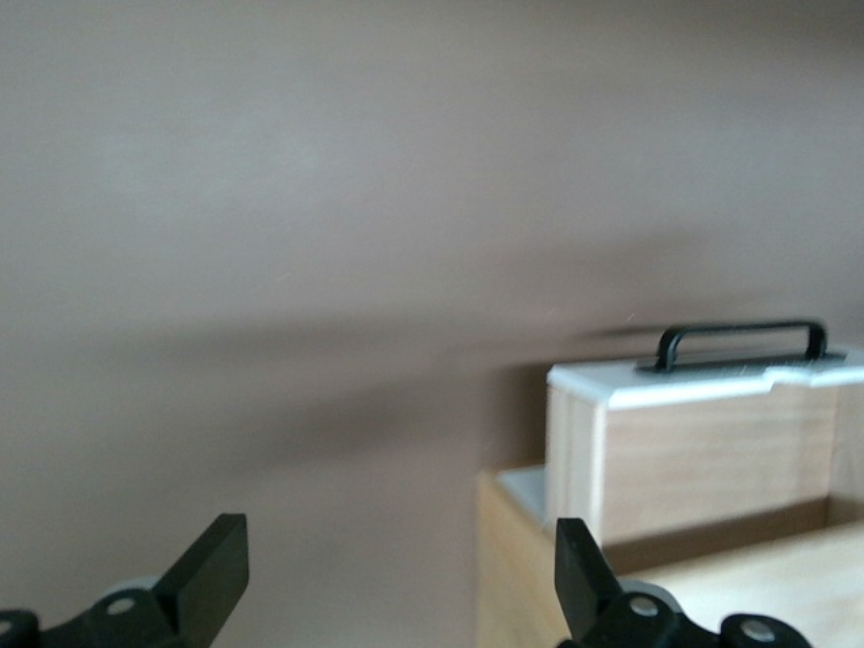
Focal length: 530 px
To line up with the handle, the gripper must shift right.
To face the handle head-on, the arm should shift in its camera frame up.
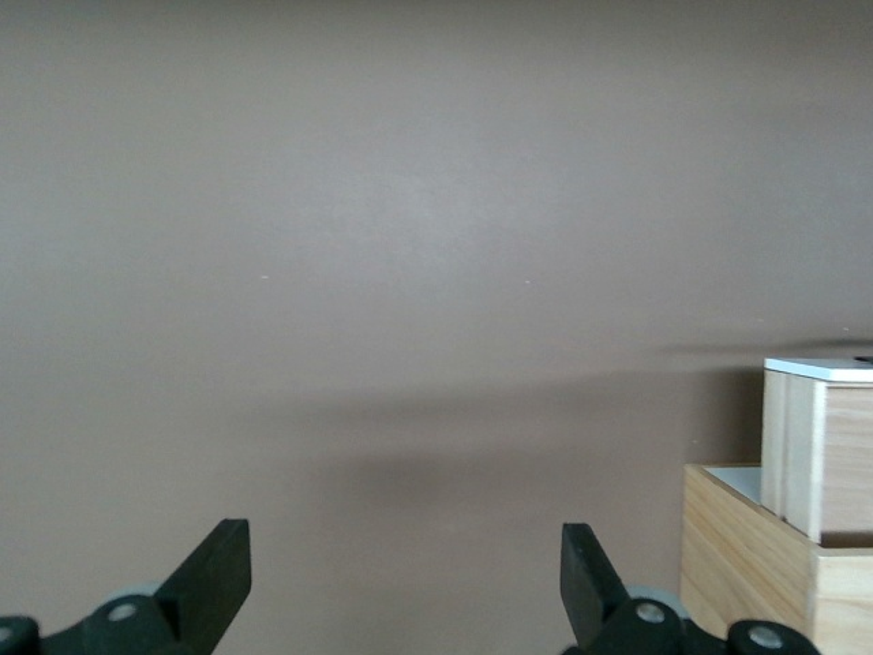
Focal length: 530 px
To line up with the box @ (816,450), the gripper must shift right.
